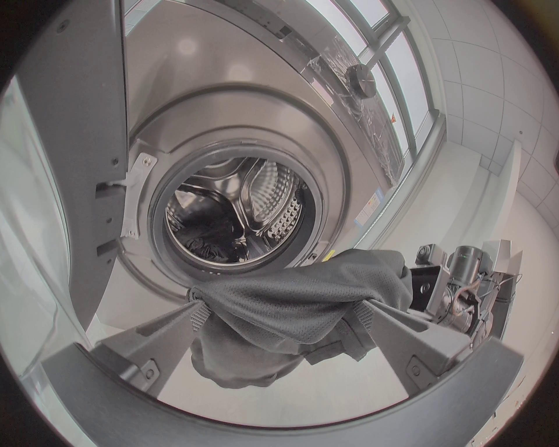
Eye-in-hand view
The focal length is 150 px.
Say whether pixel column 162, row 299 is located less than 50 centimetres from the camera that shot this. yes
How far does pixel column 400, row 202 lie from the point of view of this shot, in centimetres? The depth is 169.4 centimetres.
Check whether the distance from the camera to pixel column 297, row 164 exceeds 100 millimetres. yes
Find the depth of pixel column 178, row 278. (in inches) Depth: 9.8 inches.
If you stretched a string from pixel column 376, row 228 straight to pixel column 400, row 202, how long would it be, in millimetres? 497 millimetres
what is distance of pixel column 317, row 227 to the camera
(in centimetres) About 31.5 centimetres.
